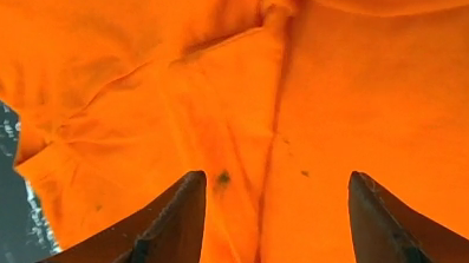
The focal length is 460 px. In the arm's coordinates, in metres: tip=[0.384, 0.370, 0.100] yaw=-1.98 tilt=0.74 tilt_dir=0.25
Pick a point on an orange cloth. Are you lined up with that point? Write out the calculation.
Orange cloth: pixel (278, 15)
Where the gripper would land, going straight down: (361, 118)
Error right in the image ~ -0.035 m
Error up in the image ~ 0.047 m
Image right, in the arm's axes = (cos(yaw), sin(yaw)) = (cos(-1.98), sin(-1.98)) = (-0.398, -0.917)
Image up, in the arm's axes = (-sin(yaw), cos(yaw)) = (0.917, -0.398)
Move = error right * image right + error up * image up = -0.035 * (-0.398, -0.917) + 0.047 * (0.917, -0.398) = (0.057, 0.013) m
New position = tip + move = (0.384, 0.370) + (0.057, 0.013) = (0.441, 0.383) m
Distance to move = sqrt(0.057**2 + 0.013**2) = 0.058 m
Lined up (within 0.02 m)? 0.058 >= 0.02, so no
